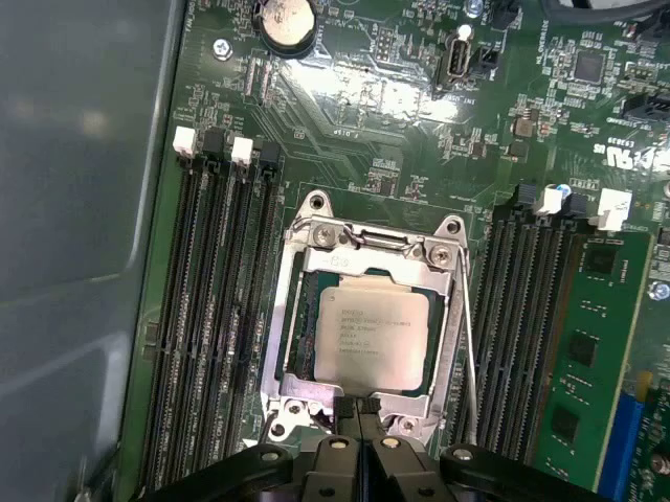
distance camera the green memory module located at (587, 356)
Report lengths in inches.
around 6.0 inches
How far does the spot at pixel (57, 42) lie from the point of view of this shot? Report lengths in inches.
around 3.8 inches
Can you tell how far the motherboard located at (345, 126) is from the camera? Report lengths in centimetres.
around 16.4 centimetres
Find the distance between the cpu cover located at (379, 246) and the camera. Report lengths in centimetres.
around 16.2 centimetres
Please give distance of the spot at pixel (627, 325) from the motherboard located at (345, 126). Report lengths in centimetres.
around 12.4 centimetres
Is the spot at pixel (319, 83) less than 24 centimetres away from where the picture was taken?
yes
